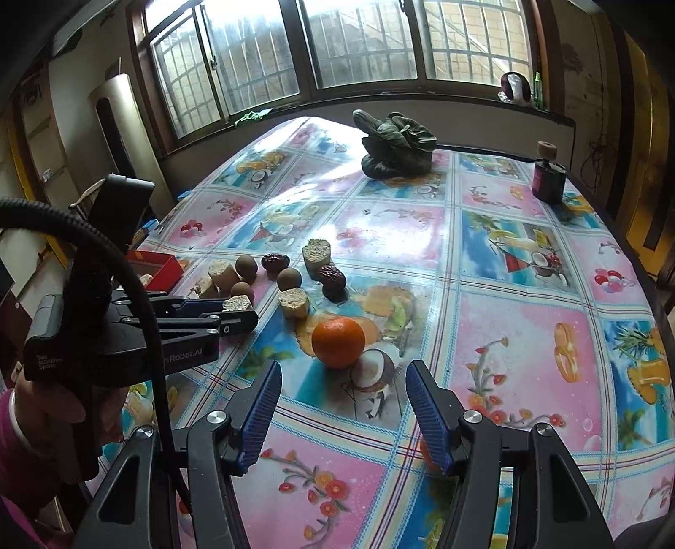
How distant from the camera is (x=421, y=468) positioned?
0.119m

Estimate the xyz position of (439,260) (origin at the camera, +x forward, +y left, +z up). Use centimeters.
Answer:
(23.1, -9.4, 3.7)

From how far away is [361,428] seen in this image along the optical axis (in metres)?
0.144

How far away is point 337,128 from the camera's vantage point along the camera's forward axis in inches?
19.98

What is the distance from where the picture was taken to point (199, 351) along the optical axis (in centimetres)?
12.4

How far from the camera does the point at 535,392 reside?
0.424 ft

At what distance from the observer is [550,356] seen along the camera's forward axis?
0.142 meters

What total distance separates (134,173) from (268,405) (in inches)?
81.96

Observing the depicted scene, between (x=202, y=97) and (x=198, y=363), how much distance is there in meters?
2.201

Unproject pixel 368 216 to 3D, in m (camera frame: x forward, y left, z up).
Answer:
(0.306, -0.035, 0.103)

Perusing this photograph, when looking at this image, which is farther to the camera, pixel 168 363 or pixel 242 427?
pixel 168 363

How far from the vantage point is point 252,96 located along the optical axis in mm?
1258

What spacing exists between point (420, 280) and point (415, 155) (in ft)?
0.935

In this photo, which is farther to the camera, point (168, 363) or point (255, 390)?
point (168, 363)

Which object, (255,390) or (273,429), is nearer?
(255,390)

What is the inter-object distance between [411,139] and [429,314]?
1.128 feet

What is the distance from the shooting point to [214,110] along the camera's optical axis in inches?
54.16

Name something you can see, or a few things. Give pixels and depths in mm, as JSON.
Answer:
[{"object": "big orange", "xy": [338, 342], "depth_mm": 159}]
